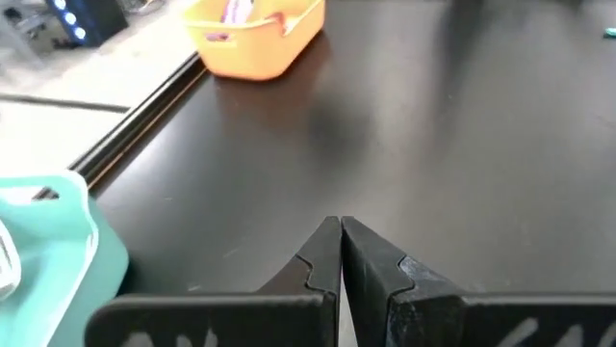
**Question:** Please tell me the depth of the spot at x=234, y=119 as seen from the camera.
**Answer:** 363 millimeters

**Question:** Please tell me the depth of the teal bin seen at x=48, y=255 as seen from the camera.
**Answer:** 257 millimeters

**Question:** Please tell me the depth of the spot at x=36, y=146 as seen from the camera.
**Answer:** 1823 millimeters

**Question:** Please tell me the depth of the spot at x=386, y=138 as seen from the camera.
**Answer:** 309 millimeters

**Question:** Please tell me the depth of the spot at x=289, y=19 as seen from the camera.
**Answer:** 502 millimeters

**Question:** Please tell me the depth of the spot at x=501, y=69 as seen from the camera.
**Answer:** 359 millimeters

